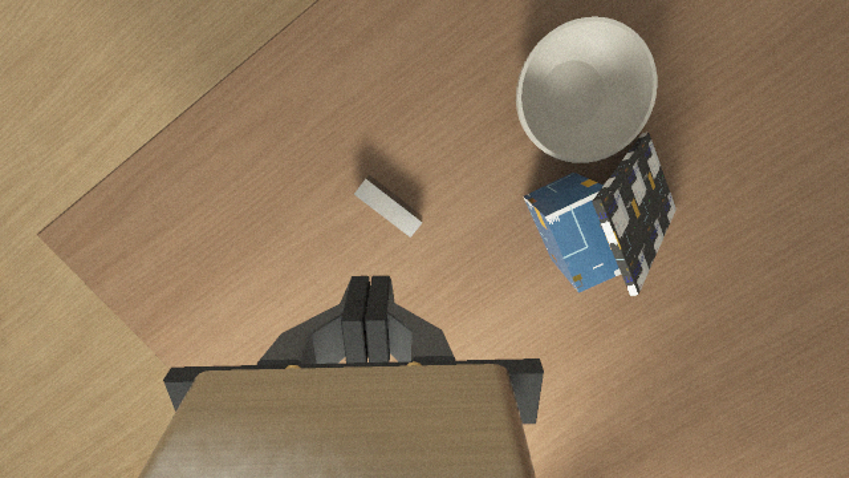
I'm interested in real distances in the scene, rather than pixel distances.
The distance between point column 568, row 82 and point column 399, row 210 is 7.1 in.
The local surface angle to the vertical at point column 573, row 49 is 53°.
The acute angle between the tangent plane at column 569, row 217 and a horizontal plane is 0°.
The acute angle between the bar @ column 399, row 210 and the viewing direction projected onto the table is 52°.
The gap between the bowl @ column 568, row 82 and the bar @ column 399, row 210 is 4.5 in.
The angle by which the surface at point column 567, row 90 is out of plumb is 90°.
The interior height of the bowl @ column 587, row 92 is 1.5 in.
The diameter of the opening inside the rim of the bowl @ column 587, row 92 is 4.0 in.
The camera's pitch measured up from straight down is 16°.
